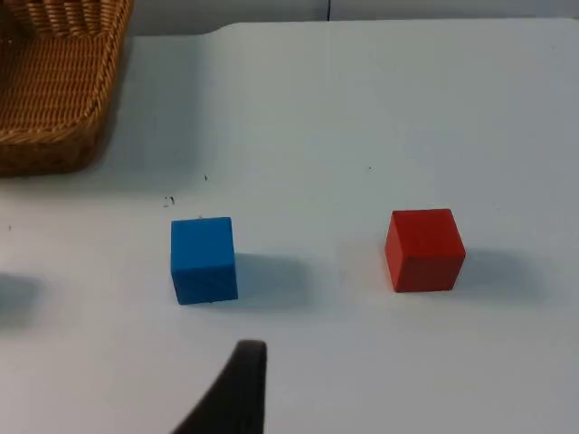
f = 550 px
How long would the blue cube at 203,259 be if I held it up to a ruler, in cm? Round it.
7 cm
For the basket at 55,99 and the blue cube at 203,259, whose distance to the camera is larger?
The basket
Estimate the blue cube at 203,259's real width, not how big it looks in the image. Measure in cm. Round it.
5 cm
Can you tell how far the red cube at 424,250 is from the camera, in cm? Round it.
43 cm
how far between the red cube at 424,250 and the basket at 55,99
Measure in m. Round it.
0.45 m
